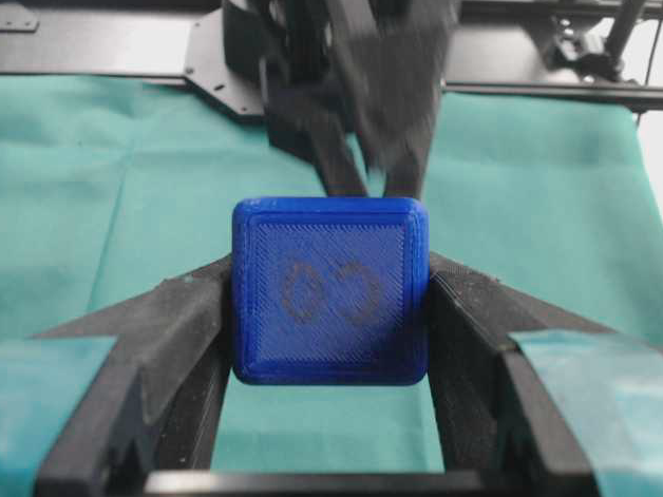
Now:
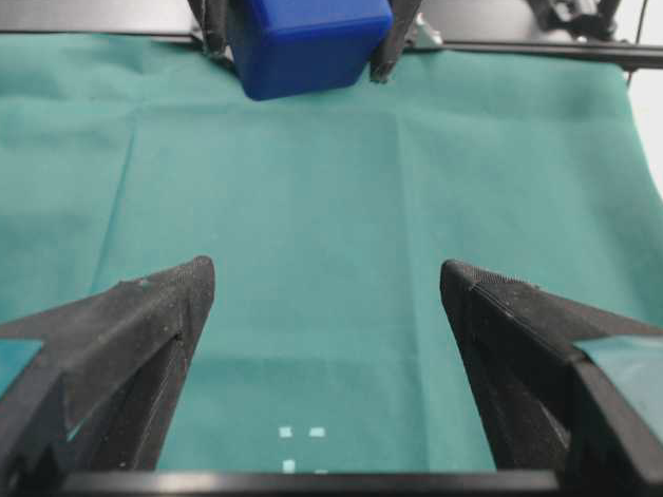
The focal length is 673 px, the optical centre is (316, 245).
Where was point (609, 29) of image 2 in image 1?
[616, 68]
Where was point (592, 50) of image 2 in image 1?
[599, 91]
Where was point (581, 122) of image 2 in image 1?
[589, 169]
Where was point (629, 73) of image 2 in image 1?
[638, 115]
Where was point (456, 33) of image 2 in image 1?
[459, 74]
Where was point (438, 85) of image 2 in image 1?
[440, 130]
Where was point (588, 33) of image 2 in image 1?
[595, 73]
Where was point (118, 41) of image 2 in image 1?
[108, 83]
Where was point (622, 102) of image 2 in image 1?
[631, 147]
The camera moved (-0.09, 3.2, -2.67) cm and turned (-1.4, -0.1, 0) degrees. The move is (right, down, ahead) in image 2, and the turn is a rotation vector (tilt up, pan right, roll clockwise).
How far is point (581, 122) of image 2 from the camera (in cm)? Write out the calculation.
Same point in image 1: (589, 169)
Lens distortion: small
Corrected for the turn = (589, 169) rotated by (1.4, 0.1, 0) degrees = (591, 152)
Shift in y = 152 - 122 = 30 px
Pixels from centre = 152 - 245 = -93 px
Depth = (focal length × move down - pixels from centre × move ahead) / shift = (673 × 3.2 - (-93) × (-2.67)) / 30 = (2153.6 - 248.31) / 30 = 1905.29 / 30 = 63.5 cm
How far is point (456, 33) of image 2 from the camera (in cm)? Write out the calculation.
Same point in image 1: (459, 74)
Lens distortion: small
Corrected for the turn = (459, 74) rotated by (1.4, 0.1, 0) degrees = (461, 56)
Shift in y = 56 - 33 = 23 px
Pixels from centre = 56 - 245 = -189 px
Depth = (focal length × move down - pixels from centre × move ahead) / shift = (673 × 3.2 - (-189) × (-2.67)) / 23 = (2153.6 - 504.63) / 23 = 1648.97 / 23 = 71.7 cm
